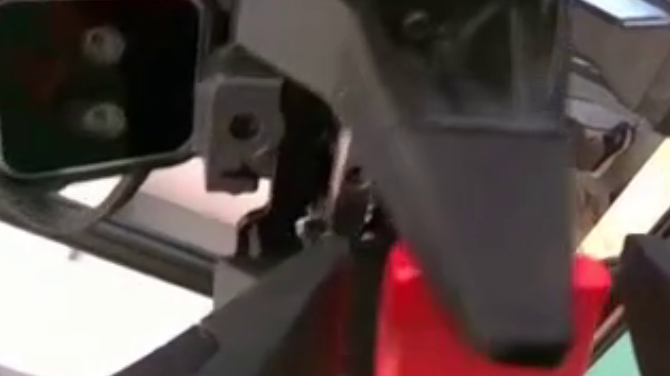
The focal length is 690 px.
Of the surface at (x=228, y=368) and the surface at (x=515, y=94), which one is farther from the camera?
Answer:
The surface at (x=515, y=94) is further.
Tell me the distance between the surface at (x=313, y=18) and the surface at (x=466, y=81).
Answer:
The distance is about 3.1 cm.
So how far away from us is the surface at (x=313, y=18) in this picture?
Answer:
Around 12.5 cm.
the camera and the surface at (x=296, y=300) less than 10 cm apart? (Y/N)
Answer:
Y
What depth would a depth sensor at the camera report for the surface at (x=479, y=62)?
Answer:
Depth: 11.7 cm.
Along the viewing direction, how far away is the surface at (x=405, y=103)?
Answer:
Estimated at 11.1 cm.
